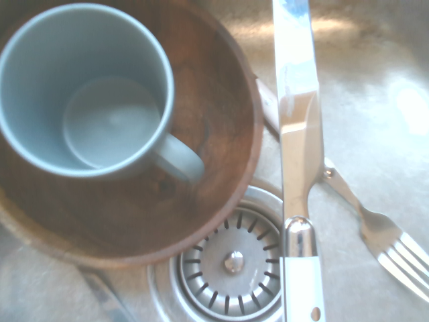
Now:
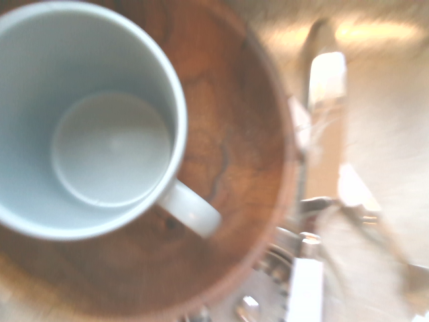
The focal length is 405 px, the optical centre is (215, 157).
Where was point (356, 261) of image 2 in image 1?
[321, 212]
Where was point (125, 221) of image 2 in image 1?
[129, 163]
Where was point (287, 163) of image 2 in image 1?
[256, 124]
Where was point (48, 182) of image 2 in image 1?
[62, 149]
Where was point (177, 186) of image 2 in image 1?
[168, 139]
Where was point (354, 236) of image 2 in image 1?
[318, 191]
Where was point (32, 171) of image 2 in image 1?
[49, 138]
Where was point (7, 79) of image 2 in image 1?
[30, 61]
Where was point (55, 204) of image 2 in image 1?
[70, 163]
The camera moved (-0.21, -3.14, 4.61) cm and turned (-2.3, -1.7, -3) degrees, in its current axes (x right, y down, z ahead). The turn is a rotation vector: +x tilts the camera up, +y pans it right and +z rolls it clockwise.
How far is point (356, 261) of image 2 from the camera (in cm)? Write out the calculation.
Match in image 1: (321, 212)
Lens distortion: small
Without the rotation = (321, 212) rotated by (2.3, 1.7, 3) degrees = (331, 202)
Shift in y = 202 - 261 = -59 px
Pixels from centre = 202 - 157 = 45 px
Depth = (focal length × move down - pixels from centre × move ahead) / shift = (405 × (-3.14) - 45 × 4.61) / (-59) = (-1271.7 - 207.45) / (-59) = -1479.15 / (-59) = 25.1 cm
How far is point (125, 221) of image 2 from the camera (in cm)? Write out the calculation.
Match in image 1: (129, 163)
Lens distortion: small
Without the rotation = (129, 163) rotated by (2.3, 1.7, 3) degrees = (142, 143)
Shift in y = 143 - 221 = -78 px
Pixels from centre = 143 - 157 = -14 px
Depth = (focal length × move down - pixels from centre × move ahead) / shift = (405 × (-3.14) - (-14) × 4.61) / (-78) = (-1271.7 - (-64.54)) / (-78) = -1207.16 / (-78) = 15.5 cm
